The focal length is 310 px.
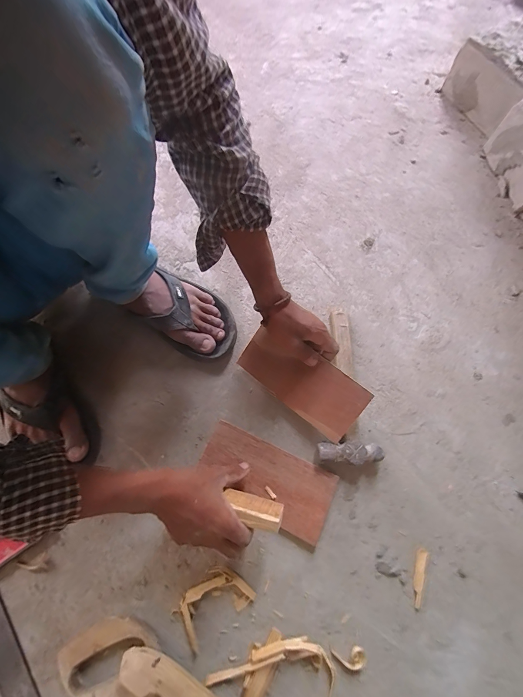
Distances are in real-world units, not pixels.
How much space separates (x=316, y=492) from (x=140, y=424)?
28.7 cm

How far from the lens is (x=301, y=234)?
59.9cm

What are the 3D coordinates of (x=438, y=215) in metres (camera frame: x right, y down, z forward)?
(0.361, -0.271, 0.625)

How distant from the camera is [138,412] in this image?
48.8 centimetres

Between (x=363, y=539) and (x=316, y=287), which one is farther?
(x=316, y=287)

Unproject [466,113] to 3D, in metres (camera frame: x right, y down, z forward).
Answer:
(0.478, -0.548, 0.715)

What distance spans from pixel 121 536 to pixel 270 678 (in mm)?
264

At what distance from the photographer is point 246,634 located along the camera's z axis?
0.399 metres

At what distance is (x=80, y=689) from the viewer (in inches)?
14.54

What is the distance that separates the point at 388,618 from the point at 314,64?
3.784ft

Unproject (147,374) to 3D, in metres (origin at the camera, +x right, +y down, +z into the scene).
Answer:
(-0.189, 0.043, 0.507)

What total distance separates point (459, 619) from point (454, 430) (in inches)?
9.79

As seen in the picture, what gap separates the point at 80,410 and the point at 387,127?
860mm

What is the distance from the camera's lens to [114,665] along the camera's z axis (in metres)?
0.392

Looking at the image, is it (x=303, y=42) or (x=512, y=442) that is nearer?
(x=512, y=442)

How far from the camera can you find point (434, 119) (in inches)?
28.16

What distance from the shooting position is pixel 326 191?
636mm

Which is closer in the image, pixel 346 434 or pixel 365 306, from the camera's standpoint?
pixel 346 434

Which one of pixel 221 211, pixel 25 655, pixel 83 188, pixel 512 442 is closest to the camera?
pixel 83 188

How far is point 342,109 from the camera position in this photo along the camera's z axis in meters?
0.716

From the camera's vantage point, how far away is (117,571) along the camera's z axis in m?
0.420

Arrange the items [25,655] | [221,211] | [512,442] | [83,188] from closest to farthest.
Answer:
[83,188] < [221,211] < [25,655] < [512,442]

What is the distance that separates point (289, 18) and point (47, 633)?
139.8 centimetres
